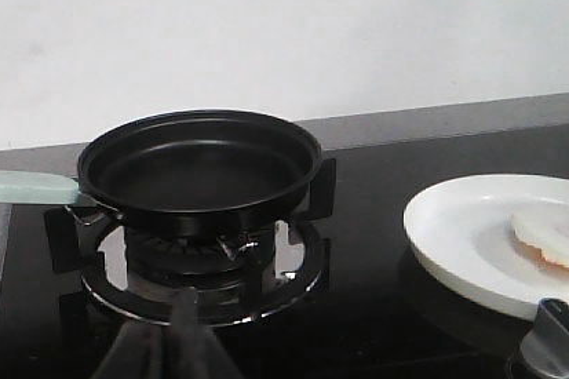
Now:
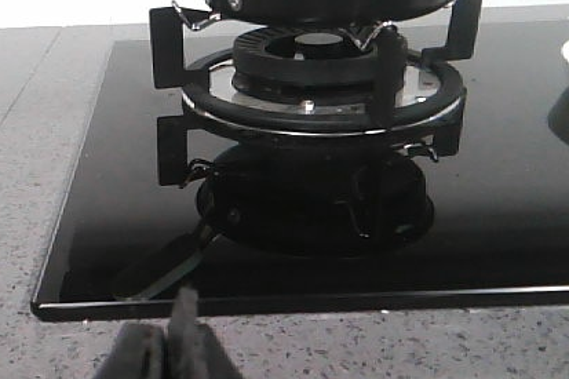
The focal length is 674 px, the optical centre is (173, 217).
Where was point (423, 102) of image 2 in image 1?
[290, 282]
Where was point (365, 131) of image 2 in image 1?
[239, 320]
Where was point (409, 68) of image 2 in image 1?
[281, 224]
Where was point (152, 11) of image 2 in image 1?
[46, 213]
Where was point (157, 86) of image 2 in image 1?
[56, 272]
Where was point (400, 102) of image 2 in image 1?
[269, 281]
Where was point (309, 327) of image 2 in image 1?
out of view
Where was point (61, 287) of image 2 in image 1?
out of view
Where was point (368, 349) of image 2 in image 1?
out of view
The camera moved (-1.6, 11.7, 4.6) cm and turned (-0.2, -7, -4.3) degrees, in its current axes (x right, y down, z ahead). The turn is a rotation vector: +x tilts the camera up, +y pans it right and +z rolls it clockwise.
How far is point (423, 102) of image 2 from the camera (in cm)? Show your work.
Same point in image 1: (290, 282)
Lens distortion: small
With the camera's turn undone = (290, 282) rotated by (0.2, 7, 4.3) degrees = (372, 293)
Disparity in y = 293 − 102 = 191 px
Pixels from centre = 293 − 217 = 76 px
Depth = (focal length × move down − pixels from centre × move ahead) ÷ disparity = (674 × 11.7 − 76 × 4.6) ÷ 191 = (7885.8 − 349.6) ÷ 191 = 7536.2 ÷ 191 = 39.5 cm
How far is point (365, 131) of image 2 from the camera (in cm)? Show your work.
Same point in image 1: (239, 320)
Lens distortion: small
With the camera's turn undone = (239, 320) rotated by (0.2, 7, 4.3) degrees = (315, 327)
Disparity in y = 327 − 131 = 196 px
Pixels from centre = 327 − 217 = 110 px
Depth = (focal length × move down − pixels from centre × move ahead) ÷ disparity = (674 × 11.7 − 110 × 4.6) ÷ 196 = (7885.8 − 506) ÷ 196 = 7379.8 ÷ 196 = 37.7 cm
